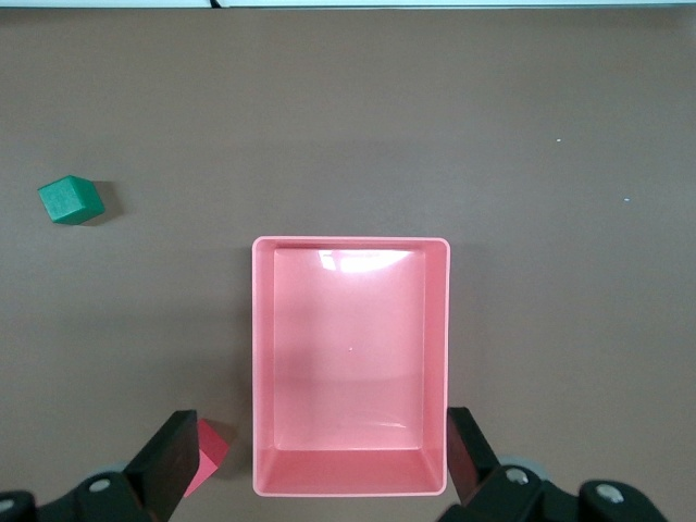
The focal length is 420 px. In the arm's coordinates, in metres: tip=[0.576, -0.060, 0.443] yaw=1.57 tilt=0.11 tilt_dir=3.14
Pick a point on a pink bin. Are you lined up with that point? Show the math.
Pink bin: pixel (351, 309)
Where the gripper would land: (340, 301)
Gap right in the image ≈ 0.016 m
Gap up in the image ≈ -0.011 m
Image right, in the arm's axes = (cos(yaw), sin(yaw)) = (cos(1.57), sin(1.57)) = (0.001, 1.000)
Image up, in the arm's axes = (-sin(yaw), cos(yaw)) = (-1.000, 0.001)
Move = gap right * image right + gap up * image up = 0.016 * (0.001, 1.000) + (-0.011) * (-1.000, 0.001) = (0.011, 0.016) m
New position = tip + move = (0.576, -0.060) + (0.011, 0.016) = (0.587, -0.044) m
Length of the move = sqrt(0.011^2 + 0.016^2) = 0.019 m
Lined up (within 0.02 m)? 0.019 < 0.02, so yes
